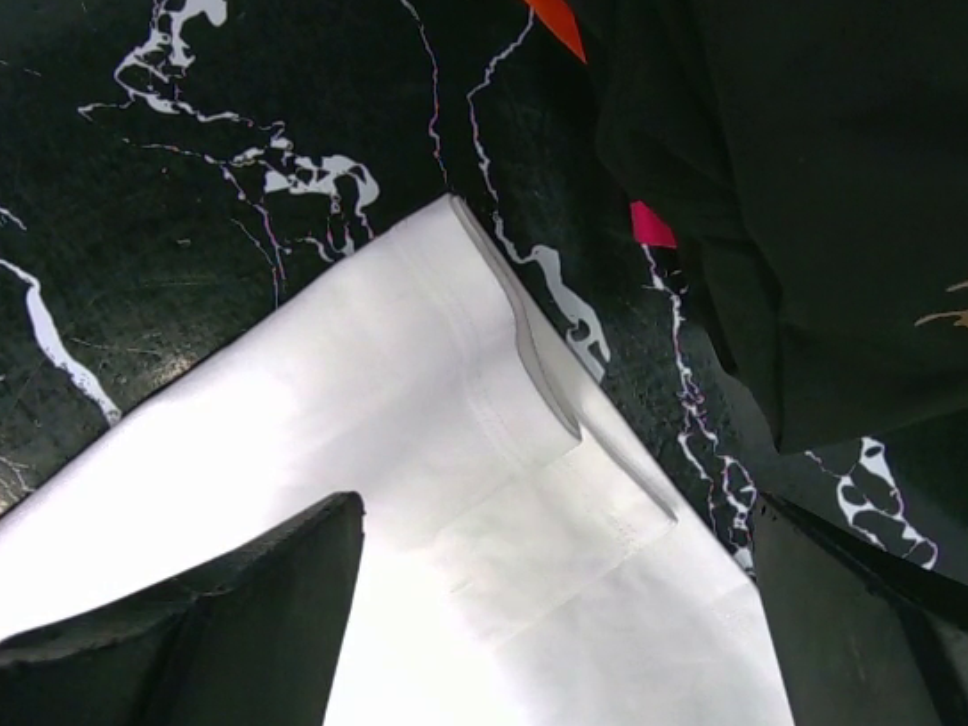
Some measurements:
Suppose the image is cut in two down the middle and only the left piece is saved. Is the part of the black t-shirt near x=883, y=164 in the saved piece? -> no
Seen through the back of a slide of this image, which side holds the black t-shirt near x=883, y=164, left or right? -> left
